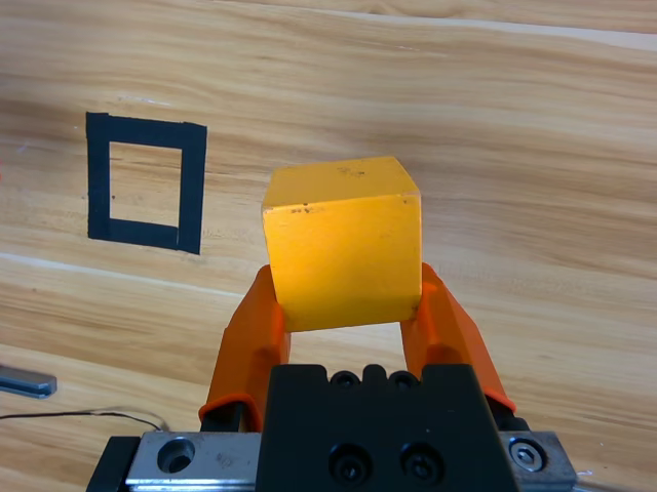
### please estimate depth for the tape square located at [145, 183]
Roughly 0.324 metres

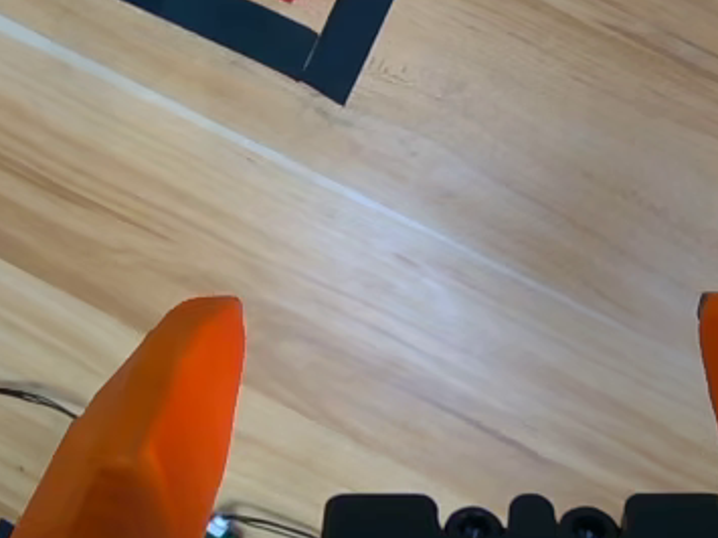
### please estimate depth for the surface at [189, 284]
Roughly 0.330 metres

